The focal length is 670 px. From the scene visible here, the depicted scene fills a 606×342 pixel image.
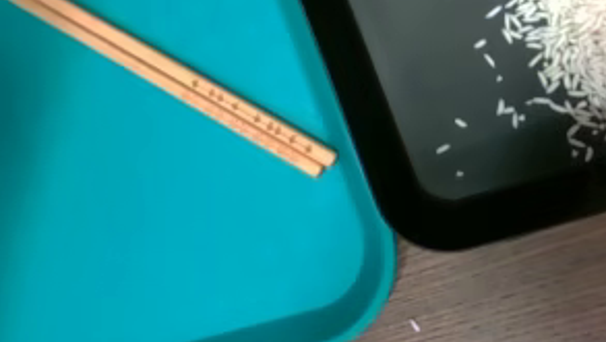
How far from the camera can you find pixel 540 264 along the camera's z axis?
0.284 metres

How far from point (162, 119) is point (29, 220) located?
0.099 metres

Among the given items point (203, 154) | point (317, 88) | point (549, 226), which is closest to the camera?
point (549, 226)

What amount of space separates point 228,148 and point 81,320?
0.423 feet

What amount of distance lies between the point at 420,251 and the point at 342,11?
10.8 cm

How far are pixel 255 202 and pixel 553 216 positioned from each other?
12.6 cm

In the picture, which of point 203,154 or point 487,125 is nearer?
point 487,125

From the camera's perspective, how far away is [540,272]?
284 mm

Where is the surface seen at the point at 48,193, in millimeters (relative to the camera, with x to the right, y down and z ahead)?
(-133, 12, 341)

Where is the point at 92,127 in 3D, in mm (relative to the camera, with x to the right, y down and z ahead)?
(-105, -22, 326)

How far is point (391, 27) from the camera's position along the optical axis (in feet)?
0.915

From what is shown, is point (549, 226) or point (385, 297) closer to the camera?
point (549, 226)

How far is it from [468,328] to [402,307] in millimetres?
29

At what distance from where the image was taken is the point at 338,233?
0.303 meters

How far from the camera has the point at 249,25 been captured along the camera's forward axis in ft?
0.965

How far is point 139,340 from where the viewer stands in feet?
1.127

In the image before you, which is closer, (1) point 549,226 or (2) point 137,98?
(1) point 549,226

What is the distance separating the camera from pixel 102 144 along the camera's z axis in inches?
12.84

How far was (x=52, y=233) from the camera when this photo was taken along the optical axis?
34.5cm

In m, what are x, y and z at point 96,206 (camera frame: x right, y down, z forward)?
(-0.105, 0.018, 0.335)

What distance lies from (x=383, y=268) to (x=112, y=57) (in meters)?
0.158

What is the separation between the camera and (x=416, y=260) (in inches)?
11.69

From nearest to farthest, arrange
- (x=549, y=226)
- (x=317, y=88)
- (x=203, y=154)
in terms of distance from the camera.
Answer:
(x=549, y=226) → (x=317, y=88) → (x=203, y=154)
